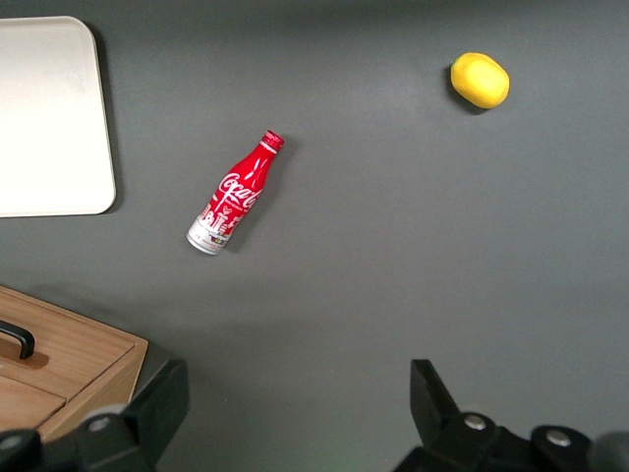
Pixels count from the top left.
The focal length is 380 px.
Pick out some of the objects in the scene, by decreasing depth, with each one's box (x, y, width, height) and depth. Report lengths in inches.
1. white tray: [0, 17, 115, 200], 21.6 in
2. red coca-cola bottle: [187, 131, 97, 124], 20.0 in
3. yellow lemon: [450, 52, 60, 57], 19.0 in
4. wooden drawer cabinet: [0, 287, 147, 154], 18.9 in

